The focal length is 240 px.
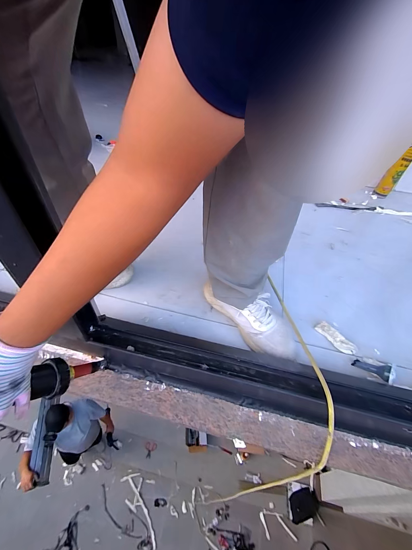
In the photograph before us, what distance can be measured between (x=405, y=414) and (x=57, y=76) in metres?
0.830

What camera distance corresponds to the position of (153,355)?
49.5cm

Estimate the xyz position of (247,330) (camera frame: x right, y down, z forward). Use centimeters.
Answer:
(9.9, 13.2, 56.5)

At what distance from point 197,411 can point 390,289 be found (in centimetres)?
131.2

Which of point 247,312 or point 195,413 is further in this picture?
point 247,312

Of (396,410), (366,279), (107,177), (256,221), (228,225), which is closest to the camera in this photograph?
(107,177)

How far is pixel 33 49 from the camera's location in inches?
12.54

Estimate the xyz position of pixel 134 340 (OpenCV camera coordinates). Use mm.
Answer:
(-155, 142, 518)

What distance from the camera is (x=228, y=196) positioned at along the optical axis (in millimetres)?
325

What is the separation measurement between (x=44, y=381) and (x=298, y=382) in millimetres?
462

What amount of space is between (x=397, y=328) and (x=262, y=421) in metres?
1.118

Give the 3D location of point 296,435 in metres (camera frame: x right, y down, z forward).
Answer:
(0.176, 0.312, 0.466)

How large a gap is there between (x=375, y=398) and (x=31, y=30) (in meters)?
0.794

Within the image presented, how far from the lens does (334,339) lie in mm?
589

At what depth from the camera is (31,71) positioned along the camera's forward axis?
0.328 metres

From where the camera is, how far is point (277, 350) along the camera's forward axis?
527 millimetres

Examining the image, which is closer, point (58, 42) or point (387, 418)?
point (58, 42)

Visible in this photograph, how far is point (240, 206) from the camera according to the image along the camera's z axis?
32.1 cm

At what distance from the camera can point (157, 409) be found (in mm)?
489

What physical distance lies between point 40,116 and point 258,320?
53.4 centimetres

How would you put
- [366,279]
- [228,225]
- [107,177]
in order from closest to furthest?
[107,177], [228,225], [366,279]

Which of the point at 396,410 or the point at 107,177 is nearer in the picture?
the point at 107,177

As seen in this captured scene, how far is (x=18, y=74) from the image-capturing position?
1.032ft
